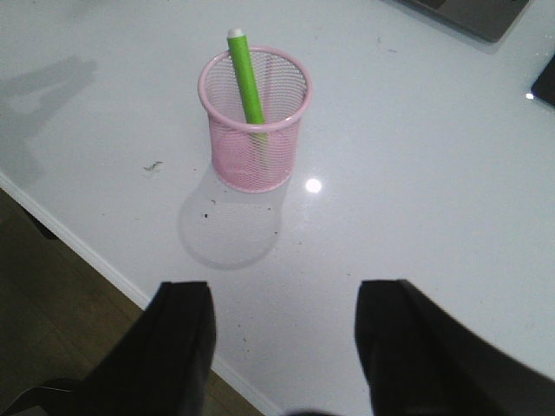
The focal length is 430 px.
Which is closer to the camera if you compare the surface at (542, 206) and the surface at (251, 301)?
The surface at (251, 301)
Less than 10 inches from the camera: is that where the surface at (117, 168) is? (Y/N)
N
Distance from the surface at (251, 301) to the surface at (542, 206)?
11.5 inches
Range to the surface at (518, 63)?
20.1 inches
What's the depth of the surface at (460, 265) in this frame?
14.8 inches
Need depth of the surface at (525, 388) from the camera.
2.8 inches
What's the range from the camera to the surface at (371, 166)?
16.7 inches
